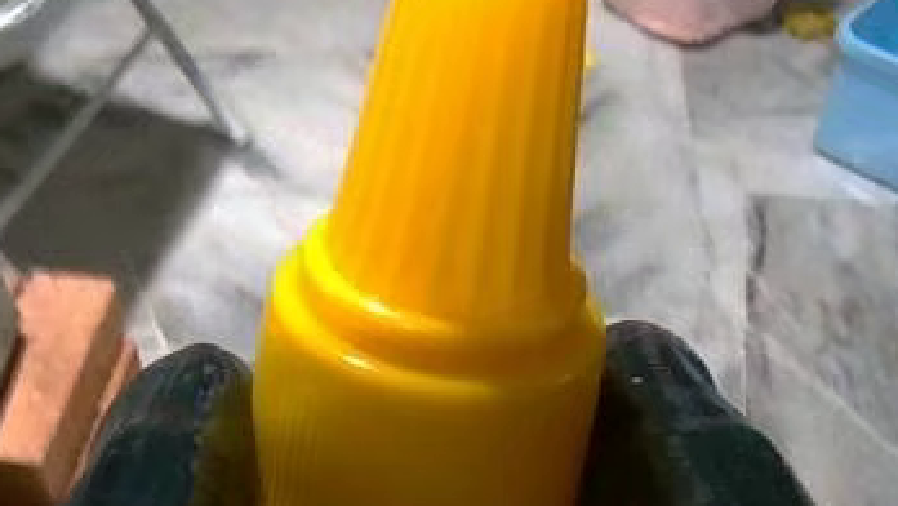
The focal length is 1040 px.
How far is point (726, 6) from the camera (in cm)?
139.7
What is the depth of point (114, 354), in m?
0.930
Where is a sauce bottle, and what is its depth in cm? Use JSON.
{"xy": [429, 360], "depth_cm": 7.3}
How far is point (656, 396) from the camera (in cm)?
8.0
